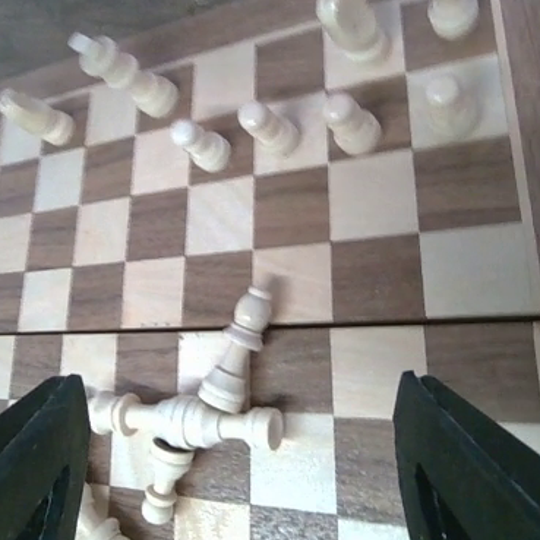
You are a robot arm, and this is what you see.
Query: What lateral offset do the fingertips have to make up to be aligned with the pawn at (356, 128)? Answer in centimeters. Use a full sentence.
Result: Centering the tool tip on the pawn at (356, 128) calls for a sideways translation of 4.0 centimeters right.
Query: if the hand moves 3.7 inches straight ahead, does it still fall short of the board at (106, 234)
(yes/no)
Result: Yes.
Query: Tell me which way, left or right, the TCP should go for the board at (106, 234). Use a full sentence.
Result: To line up with the board at (106, 234), the gripper must shift left.
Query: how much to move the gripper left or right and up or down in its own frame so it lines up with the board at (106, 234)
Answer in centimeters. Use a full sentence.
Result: Aligning the claw with the board at (106, 234) in the tool frame takes 6.0 centimeters left and 4.9 centimeters down.
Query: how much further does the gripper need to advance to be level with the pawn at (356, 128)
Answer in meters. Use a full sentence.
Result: The pawn at (356, 128) lies ahead of the gripper tips, along the gripper axis, by 0.117 meters.
